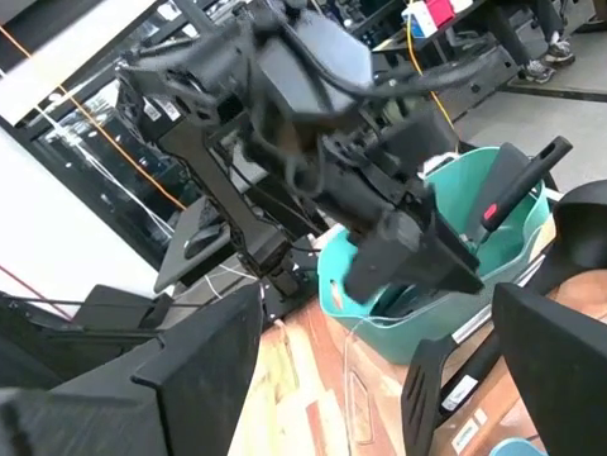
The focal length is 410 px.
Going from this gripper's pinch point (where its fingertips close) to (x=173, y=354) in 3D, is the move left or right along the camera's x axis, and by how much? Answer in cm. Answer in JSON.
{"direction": "left", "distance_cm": 4.3}

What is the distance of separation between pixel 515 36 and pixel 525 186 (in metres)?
3.092

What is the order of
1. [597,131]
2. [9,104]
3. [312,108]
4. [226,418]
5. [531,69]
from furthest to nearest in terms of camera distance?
[9,104]
[531,69]
[597,131]
[312,108]
[226,418]

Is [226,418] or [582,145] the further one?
[582,145]

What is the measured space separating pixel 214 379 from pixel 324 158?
211 millimetres

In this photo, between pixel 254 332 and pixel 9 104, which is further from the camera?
pixel 9 104

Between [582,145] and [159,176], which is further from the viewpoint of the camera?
[159,176]

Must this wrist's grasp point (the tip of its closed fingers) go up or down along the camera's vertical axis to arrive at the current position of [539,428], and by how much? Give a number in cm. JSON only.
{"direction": "down", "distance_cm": 2.4}

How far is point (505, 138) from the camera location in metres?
2.443

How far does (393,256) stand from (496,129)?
9.023 feet

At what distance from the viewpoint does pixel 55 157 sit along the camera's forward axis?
3374 mm

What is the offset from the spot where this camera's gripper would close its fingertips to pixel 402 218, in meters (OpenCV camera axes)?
(0.038, -0.024, 0.135)

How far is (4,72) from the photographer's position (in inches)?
122.48

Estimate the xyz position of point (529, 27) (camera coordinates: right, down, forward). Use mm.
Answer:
(1783, -1588, 3050)

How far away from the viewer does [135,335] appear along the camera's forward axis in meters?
0.719

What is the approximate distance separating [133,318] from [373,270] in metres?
3.562

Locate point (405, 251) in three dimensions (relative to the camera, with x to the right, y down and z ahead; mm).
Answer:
(58, 13, 228)

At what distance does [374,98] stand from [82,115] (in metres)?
3.633

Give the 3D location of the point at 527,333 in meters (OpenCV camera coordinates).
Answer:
(0.049, 0.023, 0.084)

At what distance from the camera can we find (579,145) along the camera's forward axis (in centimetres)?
195.1

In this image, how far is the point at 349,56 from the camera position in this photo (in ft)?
0.741

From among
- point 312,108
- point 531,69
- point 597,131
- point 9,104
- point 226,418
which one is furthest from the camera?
point 9,104

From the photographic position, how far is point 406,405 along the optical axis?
1.313 ft

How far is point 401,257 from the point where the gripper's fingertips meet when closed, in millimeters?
128

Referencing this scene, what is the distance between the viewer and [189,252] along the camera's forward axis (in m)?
1.143

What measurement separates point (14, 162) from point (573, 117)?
3.812m

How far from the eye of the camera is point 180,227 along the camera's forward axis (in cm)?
144.4
